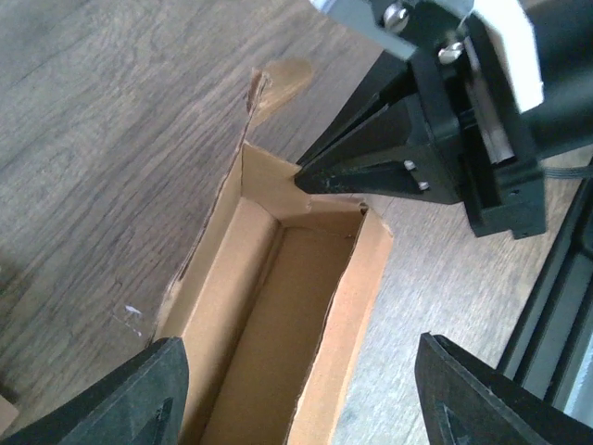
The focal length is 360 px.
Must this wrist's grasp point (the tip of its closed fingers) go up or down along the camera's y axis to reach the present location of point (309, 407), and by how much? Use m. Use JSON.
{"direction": "down", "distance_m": 0.056}

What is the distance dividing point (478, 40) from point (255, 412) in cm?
22.6

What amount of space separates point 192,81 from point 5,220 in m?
0.175

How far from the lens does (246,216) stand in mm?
267

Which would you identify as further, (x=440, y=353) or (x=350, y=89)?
(x=350, y=89)

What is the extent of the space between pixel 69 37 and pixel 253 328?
279 mm

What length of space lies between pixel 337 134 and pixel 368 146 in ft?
0.079

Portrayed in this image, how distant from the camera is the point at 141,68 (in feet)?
0.983

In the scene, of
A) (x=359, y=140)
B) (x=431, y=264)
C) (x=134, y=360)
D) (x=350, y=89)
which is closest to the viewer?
(x=134, y=360)

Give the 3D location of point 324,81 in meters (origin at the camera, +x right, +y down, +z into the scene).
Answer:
(0.022, -0.130, 0.325)

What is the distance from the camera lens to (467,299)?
30.3cm

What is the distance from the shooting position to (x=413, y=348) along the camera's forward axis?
0.939ft

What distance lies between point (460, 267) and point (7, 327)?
1.125 feet

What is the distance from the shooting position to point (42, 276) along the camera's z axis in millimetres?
253

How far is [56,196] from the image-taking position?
10.50 inches

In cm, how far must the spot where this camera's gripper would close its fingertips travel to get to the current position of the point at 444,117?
9.3

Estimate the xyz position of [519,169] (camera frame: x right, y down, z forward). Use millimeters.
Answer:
(67, -17, 110)

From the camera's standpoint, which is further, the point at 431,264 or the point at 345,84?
the point at 345,84

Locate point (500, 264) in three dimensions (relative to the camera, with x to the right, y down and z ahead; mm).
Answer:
(175, 34, 315)

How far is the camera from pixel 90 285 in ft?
0.844

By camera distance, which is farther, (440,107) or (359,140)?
(359,140)

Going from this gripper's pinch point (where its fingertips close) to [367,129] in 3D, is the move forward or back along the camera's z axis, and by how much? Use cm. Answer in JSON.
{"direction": "forward", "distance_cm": 5.4}

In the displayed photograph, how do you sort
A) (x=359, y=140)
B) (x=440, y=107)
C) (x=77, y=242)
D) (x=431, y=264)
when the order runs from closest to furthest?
(x=440, y=107), (x=359, y=140), (x=77, y=242), (x=431, y=264)

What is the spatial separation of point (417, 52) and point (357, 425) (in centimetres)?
25.8

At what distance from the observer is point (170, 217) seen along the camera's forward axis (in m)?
0.277

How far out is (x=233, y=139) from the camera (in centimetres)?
29.9

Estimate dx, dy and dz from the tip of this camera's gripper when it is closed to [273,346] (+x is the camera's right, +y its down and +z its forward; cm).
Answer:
(-1.8, 4.5, 14.6)
